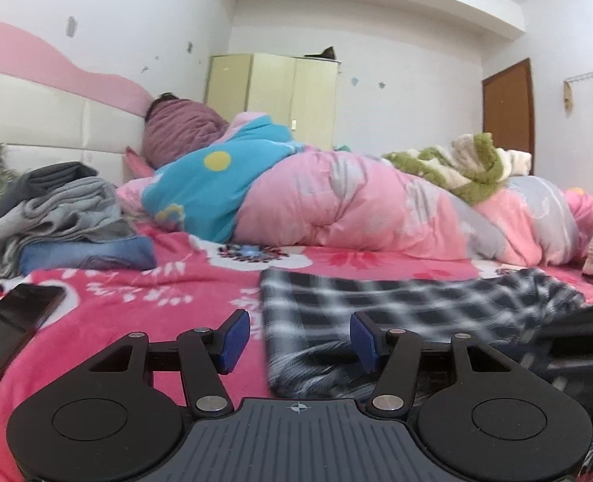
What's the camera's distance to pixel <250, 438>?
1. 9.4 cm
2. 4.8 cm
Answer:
2
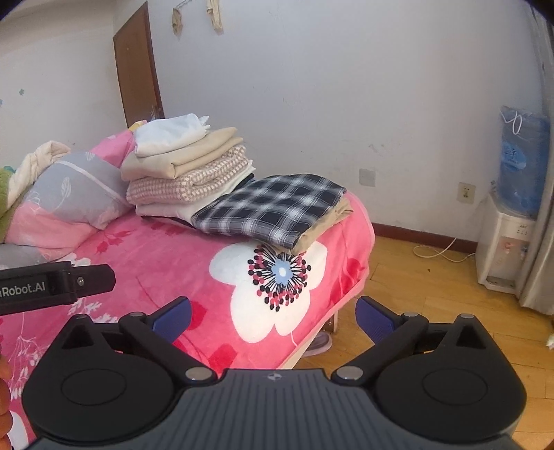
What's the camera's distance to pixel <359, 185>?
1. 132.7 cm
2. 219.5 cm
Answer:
1
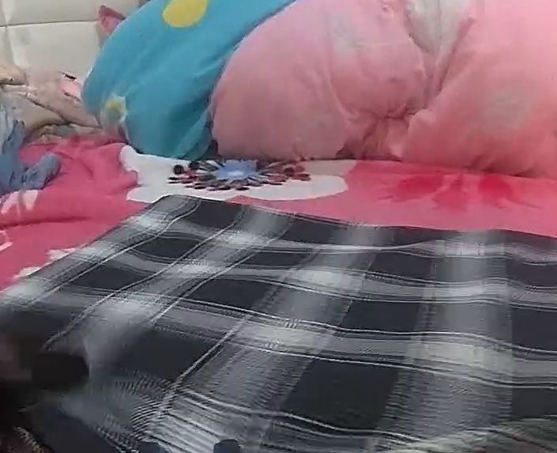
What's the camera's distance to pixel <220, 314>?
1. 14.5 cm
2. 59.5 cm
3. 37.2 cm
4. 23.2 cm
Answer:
4
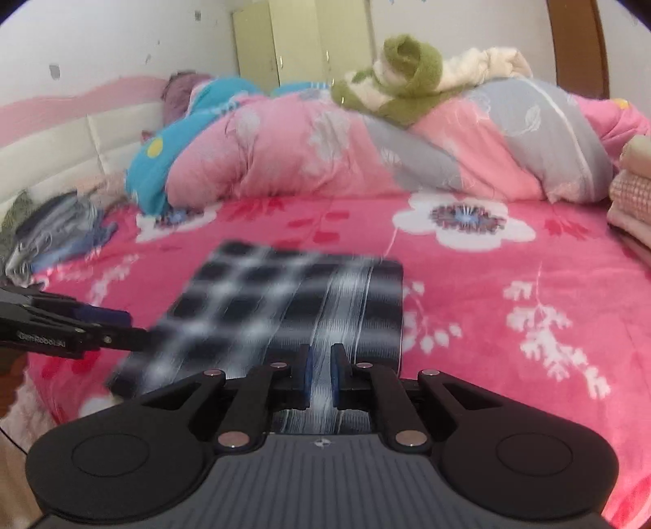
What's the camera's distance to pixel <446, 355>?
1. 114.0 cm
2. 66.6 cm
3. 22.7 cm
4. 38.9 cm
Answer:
3
